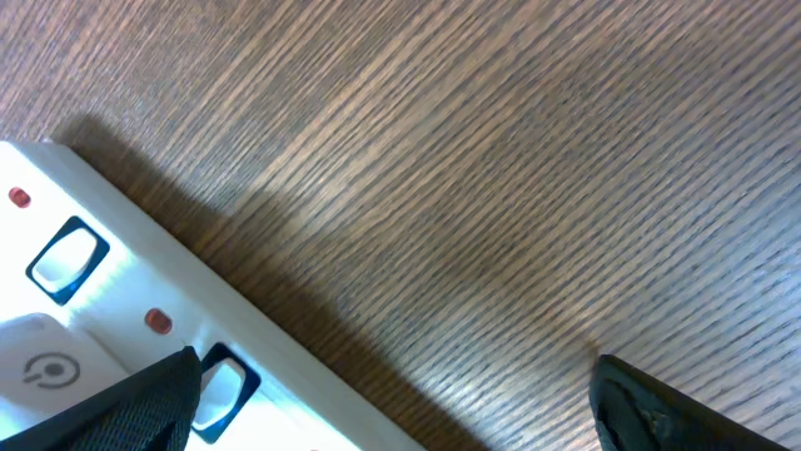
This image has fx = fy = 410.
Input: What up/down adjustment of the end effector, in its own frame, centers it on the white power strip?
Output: Down: 1.1 centimetres.
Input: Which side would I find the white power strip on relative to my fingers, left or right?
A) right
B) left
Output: B
